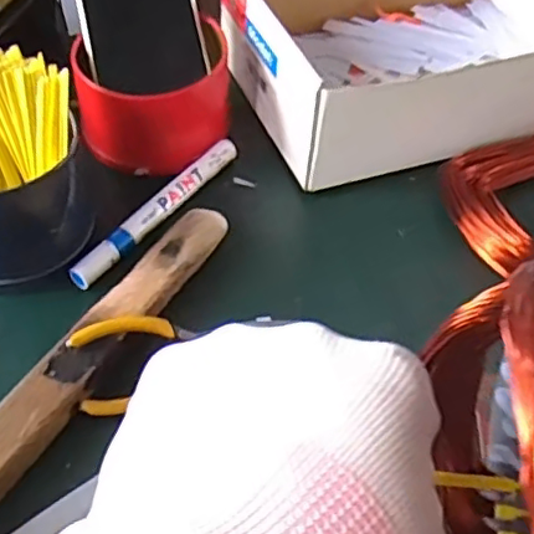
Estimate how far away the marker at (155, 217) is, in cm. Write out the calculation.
Edge pixels: (73, 284), (232, 143)
Actual size parallel to the image plane: about 13.2 cm
Apparent size = sqrt((232 - 73)^2 + (284 - 143)^2) = 213 px
Focal length: about 700 px
Depth = focal length * actual size / apparent size = 700 * 13.2 / 213 = 43.4 cm
